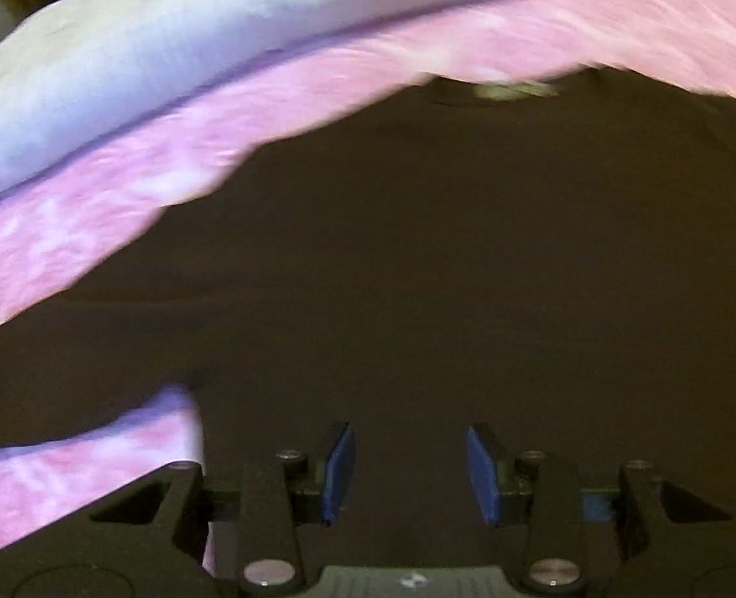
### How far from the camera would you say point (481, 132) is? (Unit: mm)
Estimated at 296 millimetres.

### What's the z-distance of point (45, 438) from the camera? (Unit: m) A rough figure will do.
Depth: 0.27 metres.

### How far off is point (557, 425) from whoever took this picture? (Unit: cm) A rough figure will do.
Depth: 20 centimetres.

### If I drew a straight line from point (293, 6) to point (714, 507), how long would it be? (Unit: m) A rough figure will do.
About 0.46 metres apart.

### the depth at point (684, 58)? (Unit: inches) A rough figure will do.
It's about 13 inches away.

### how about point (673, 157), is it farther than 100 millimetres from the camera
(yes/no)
yes

